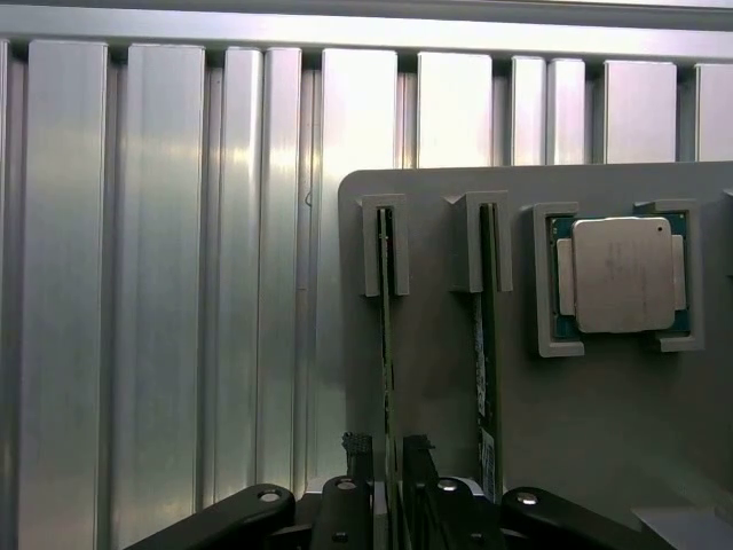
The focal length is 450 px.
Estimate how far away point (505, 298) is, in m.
0.178
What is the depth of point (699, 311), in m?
0.170
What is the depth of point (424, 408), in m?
0.177
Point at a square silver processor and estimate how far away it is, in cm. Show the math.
Pixel: (622, 254)
Endpoints: (621, 218), (626, 331)
Size in the image = sqrt((626 - 621)^2 + (331 - 218)^2) = 113 px
Physical size ≈ 4.2 cm
Distance from the camera = focal length * physical size / size in the image = 450 * 4.2 / 113 = 16.7 cm
